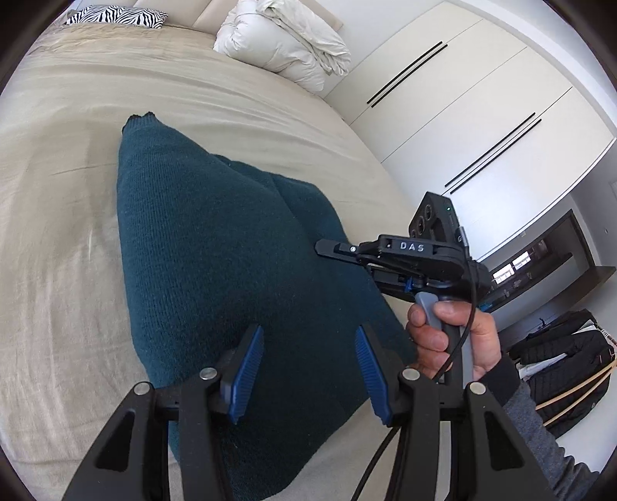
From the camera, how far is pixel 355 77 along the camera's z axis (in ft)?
5.512

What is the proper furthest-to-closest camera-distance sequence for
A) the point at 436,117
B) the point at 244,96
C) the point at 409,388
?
the point at 436,117, the point at 244,96, the point at 409,388

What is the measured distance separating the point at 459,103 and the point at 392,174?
82.0 centimetres

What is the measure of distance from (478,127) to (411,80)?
2.292ft

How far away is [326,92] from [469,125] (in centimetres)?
136.1

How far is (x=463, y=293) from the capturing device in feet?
0.593

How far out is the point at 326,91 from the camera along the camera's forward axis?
1830 mm

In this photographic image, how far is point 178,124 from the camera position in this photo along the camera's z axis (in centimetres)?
24.5

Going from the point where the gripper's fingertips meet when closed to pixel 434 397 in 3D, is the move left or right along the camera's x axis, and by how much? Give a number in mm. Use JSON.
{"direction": "right", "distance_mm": 40}

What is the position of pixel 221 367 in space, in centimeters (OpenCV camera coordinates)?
(-3.2, 3.8, 7.6)

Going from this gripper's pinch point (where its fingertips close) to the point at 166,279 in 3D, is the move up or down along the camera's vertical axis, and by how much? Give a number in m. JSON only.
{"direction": "up", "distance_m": 0.028}

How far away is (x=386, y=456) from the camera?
181 mm

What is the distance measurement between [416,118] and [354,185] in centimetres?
147.5

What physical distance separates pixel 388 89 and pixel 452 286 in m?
2.085

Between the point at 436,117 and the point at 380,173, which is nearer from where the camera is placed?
the point at 380,173

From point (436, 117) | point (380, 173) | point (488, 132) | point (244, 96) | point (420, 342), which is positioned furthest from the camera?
point (436, 117)

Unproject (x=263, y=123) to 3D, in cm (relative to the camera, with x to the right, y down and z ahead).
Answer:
(-9.2, -28.6, 41.3)

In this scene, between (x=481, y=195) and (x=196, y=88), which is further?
(x=481, y=195)

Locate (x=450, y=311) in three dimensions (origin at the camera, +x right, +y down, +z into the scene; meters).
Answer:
(0.123, 0.040, 0.176)

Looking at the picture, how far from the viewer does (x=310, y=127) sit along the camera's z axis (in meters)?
0.595

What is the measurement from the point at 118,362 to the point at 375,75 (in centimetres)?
238.9

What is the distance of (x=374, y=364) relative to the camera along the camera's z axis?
0.081 m

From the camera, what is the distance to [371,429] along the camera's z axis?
19.2cm

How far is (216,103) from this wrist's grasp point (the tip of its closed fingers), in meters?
0.437

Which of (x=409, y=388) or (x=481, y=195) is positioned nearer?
(x=409, y=388)

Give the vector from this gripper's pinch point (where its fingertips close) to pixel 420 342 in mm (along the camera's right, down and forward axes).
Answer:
(102, 36, 60)

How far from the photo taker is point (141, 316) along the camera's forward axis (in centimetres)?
9.4
